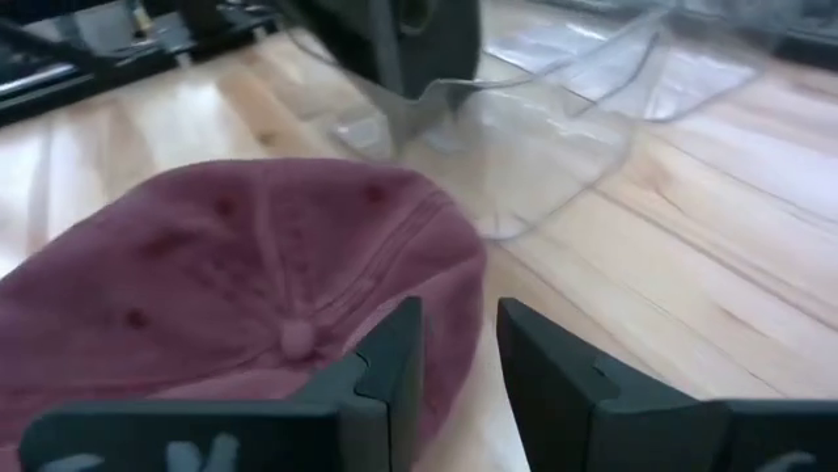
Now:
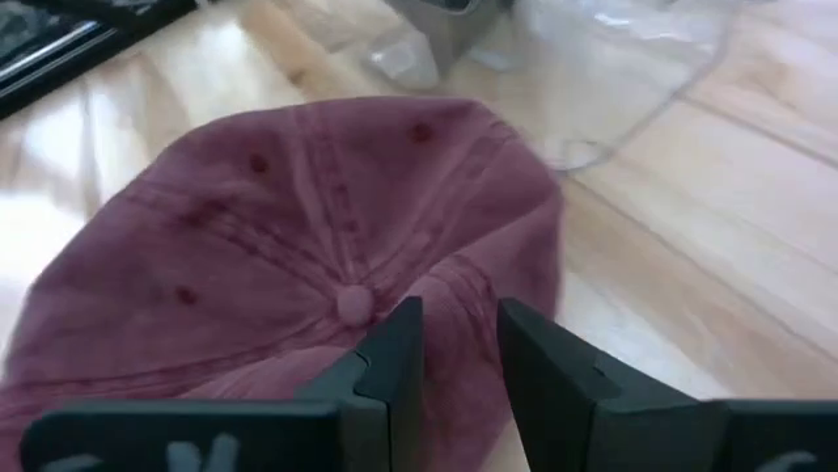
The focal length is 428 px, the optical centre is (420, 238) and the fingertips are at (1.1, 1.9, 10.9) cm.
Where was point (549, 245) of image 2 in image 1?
[475, 293]
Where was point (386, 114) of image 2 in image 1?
[346, 174]
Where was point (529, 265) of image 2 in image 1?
[459, 309]
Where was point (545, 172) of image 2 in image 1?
[474, 232]
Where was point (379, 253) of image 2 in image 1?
[324, 295]
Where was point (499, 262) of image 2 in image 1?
[435, 303]
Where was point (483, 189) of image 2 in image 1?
[421, 244]
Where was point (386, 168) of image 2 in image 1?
[341, 220]
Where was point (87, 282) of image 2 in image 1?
[38, 299]
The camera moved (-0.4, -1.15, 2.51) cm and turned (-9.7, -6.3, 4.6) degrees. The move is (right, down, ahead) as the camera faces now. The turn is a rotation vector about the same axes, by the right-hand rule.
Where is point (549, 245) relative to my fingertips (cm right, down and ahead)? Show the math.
Same point in image 1: (475, 293)
Lens distortion: small
With the camera's turn undone = (475, 293) rotated by (9.7, 6.3, -4.6) degrees = (525, 214)
Shift in y = 214 - 245 = -31 px
Pixels from centre = 214 - 238 = -24 px
Depth = (focal length * move down - pixels from centre * move ahead) / shift = (428 * (-1.15) - (-24) * 2.51) / (-31) = (-492.2 - (-60.24)) / (-31) = -431.96 / (-31) = 13.9 cm
Right of the camera = (x - centre x) * depth / focal length = (549 - 420) * 13.9 / 428 = 4.2 cm
Down from the camera = (y - centre y) * depth / focal length = (245 - 238) * 13.9 / 428 = 0.2 cm
Offset = (right, down, depth) - fingertips = (4.2, 0.2, 13.9) - (1.1, 1.9, 10.9) = (3.1, -1.7, 3.0) cm
Would the fingertips close on that exact spot? no
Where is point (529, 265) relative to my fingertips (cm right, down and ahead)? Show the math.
Same point in image 1: (459, 309)
Lens distortion: small
With the camera's turn undone = (459, 309) rotated by (9.7, 6.3, -4.6) degrees = (509, 231)
Shift in y = 231 - 265 = -34 px
Pixels from centre = 231 - 238 = -7 px
Depth = (focal length * move down - pixels from centre * move ahead) / shift = (428 * (-1.15) - (-7) * 2.51) / (-34) = (-492.2 - (-17.57)) / (-34) = -474.63 / (-34) = 14.0 cm
Right of the camera = (x - centre x) * depth / focal length = (529 - 420) * 14.0 / 428 = 3.6 cm
Down from the camera = (y - centre y) * depth / focal length = (265 - 238) * 14.0 / 428 = 0.9 cm
Offset = (right, down, depth) - fingertips = (3.6, 0.9, 14.0) - (1.1, 1.9, 10.9) = (2.5, -1.0, 3.1) cm
Would the fingertips close on that exact spot? no
